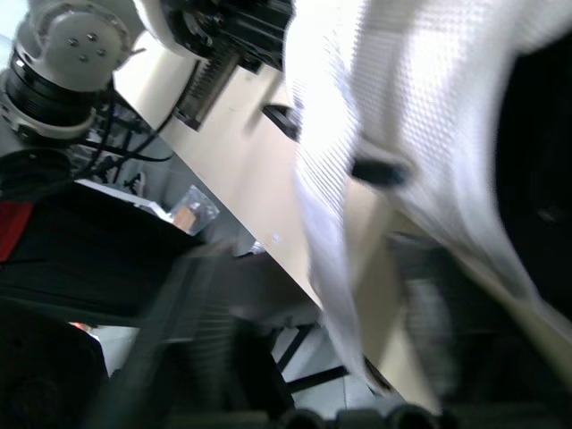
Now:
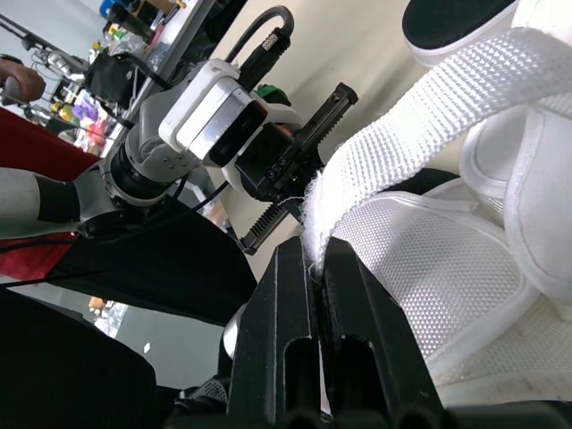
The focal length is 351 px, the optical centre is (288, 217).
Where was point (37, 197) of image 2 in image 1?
out of view
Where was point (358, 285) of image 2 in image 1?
on the gripper
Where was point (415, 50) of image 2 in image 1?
out of view
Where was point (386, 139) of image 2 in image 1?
moved
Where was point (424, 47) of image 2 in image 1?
out of view
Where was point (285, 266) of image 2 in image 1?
on the gripper
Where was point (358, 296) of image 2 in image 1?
on the gripper
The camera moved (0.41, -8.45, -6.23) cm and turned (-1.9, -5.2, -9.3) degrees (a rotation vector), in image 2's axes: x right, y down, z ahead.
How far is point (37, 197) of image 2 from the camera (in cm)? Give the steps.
Same point in image 1: out of view, so can't triangulate
Depth by eye ≈ 30.2 cm
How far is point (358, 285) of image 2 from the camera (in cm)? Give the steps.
Same point in image 1: it moves with the camera, so can't triangulate
Depth by eye ≈ 7.0 cm
